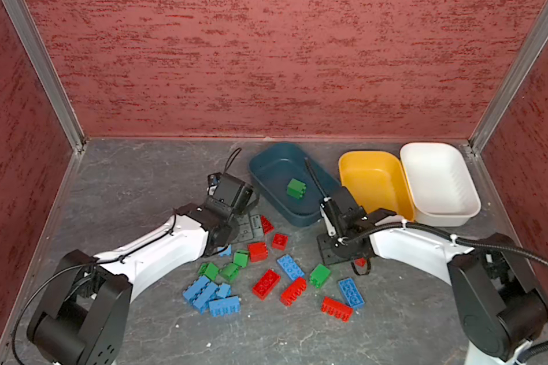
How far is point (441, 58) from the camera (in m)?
1.053
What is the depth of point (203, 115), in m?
1.205
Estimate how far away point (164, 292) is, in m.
0.943
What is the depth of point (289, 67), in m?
1.063
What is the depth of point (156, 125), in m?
1.243
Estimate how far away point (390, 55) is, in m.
1.037
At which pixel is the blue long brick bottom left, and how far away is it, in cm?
(219, 307), 89.0 cm
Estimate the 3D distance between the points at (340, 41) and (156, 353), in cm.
81.4
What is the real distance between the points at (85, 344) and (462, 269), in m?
0.449
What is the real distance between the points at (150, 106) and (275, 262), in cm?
56.8
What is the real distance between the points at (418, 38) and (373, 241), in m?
0.577
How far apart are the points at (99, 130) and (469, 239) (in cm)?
107.6
